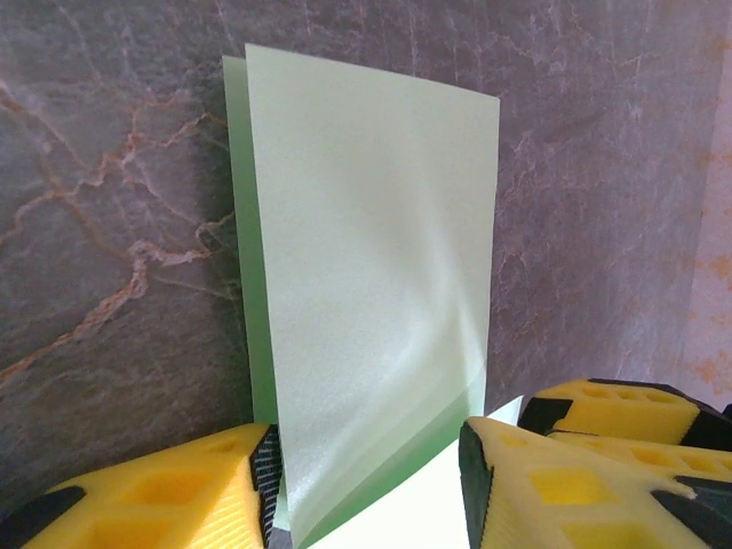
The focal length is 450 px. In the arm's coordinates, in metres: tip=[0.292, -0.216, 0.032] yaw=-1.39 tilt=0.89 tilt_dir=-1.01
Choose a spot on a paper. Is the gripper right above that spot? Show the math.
Paper: pixel (366, 263)
Where the gripper would land: (334, 427)
Error right in the image ≈ 0.012 m
Error up in the image ≈ 0.035 m
Image right, in the arm's axes = (cos(yaw), sin(yaw)) = (cos(-1.39), sin(-1.39)) = (0.180, -0.984)
Image up, in the arm's axes = (-sin(yaw), cos(yaw)) = (0.984, 0.180)
Move = error right × image right + error up × image up = 0.012 × (0.180, -0.984) + 0.035 × (0.984, 0.180) = (0.037, -0.006) m
New position = tip + move = (0.292, -0.216) + (0.037, -0.006) = (0.329, -0.222) m
Length of the move = √(0.037² + (-0.006)²) = 0.037 m
Lined up (within 0.02 m)? 0.037 ≥ 0.02, so no
